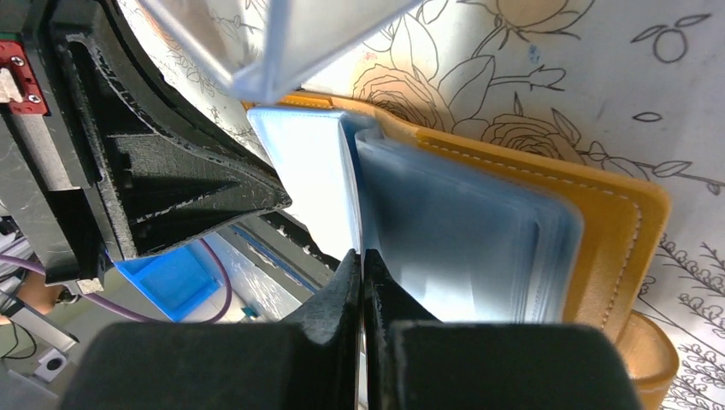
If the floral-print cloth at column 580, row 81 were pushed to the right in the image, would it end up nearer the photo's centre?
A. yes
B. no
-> B
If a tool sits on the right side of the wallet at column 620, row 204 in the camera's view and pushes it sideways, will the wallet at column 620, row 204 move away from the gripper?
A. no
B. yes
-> A
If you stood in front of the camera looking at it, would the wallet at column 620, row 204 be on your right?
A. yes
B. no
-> B
